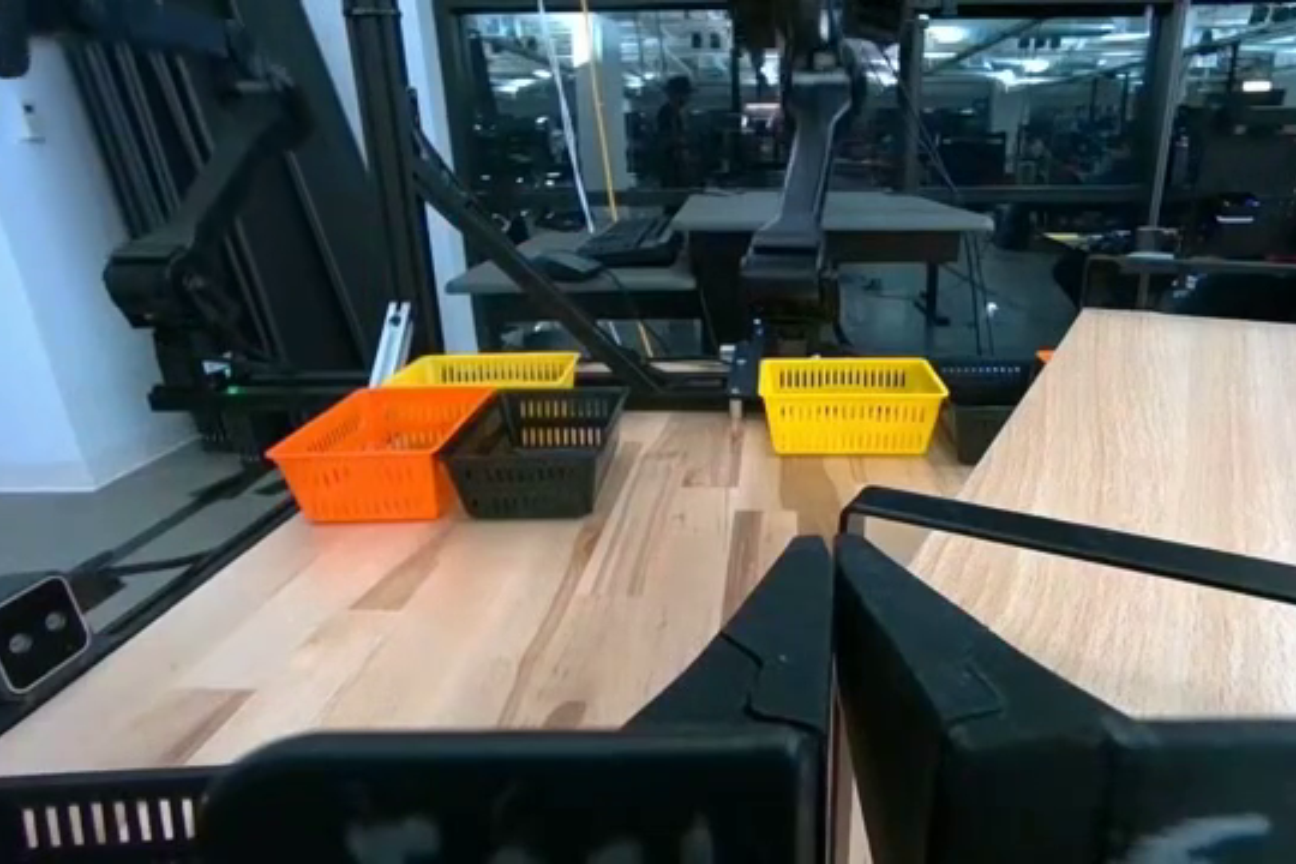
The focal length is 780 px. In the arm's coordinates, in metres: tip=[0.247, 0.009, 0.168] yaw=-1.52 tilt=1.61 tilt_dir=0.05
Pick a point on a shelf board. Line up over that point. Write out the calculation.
Shelf board: pixel (1278, 519)
Where the gripper would land: (823, 831)
Offset right in the image ≈ 0.140 m
Offset up in the image ≈ 0.105 m
Image right, in the arm's axes = (cos(yaw), sin(yaw)) = (cos(-1.52), sin(-1.52)) = (0.051, -0.999)
Image up, in the arm's axes = (-sin(yaw), cos(yaw)) = (0.999, 0.051)
Move = offset right × image right + offset up × image up = 0.140 × (0.051, -0.999) + 0.105 × (0.999, 0.051) = (0.112, -0.135) m
Target = tip + move = (0.247, 0.009) + (0.112, -0.135) = (0.359, -0.126) m
Length of the move = √(0.112² + (-0.135)²) = 0.175 m
Lined up to begin with (within 0.02 m)? 0.175 ≥ 0.02, so no
